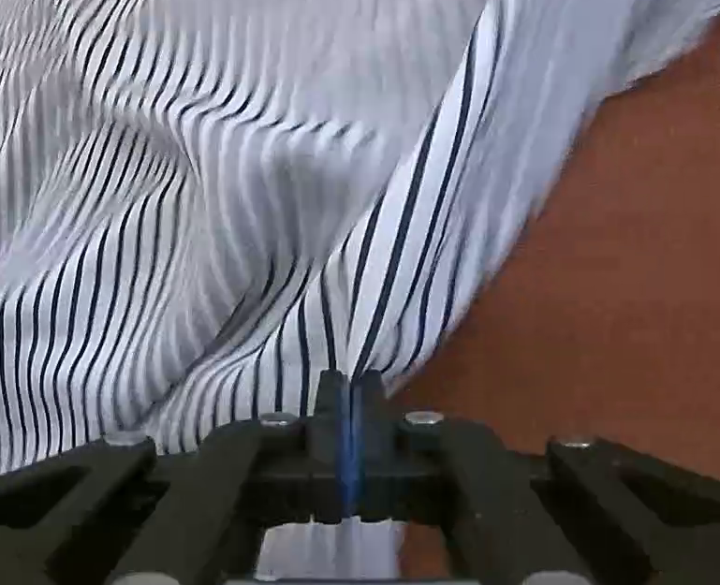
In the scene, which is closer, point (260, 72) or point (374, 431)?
point (374, 431)

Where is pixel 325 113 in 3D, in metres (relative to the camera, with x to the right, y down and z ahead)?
(-0.010, -0.049, 0.189)

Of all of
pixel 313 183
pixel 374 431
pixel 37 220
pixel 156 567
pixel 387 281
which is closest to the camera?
pixel 156 567

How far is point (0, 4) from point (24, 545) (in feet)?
1.069

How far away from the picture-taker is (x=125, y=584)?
0.061 meters

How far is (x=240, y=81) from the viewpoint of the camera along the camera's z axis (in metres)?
0.206

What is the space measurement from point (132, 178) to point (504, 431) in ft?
0.461

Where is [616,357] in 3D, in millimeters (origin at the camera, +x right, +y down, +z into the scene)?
(58, 15, 150)

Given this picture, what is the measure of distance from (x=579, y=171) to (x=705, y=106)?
0.120ft

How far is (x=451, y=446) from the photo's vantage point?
94 millimetres

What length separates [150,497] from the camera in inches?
3.28

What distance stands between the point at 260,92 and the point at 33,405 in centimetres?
12.7

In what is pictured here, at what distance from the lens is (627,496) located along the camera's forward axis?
75 mm

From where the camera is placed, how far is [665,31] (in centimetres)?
15.4

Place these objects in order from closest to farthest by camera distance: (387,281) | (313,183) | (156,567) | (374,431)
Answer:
1. (156,567)
2. (374,431)
3. (387,281)
4. (313,183)

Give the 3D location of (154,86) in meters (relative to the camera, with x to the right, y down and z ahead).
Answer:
(-0.068, -0.068, 0.218)

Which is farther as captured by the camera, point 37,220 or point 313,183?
point 37,220

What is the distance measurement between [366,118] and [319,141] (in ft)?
0.047

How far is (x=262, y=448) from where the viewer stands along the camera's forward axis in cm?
9.6

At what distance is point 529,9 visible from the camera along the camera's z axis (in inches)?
5.89

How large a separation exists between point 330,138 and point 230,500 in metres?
0.125

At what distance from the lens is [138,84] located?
222mm
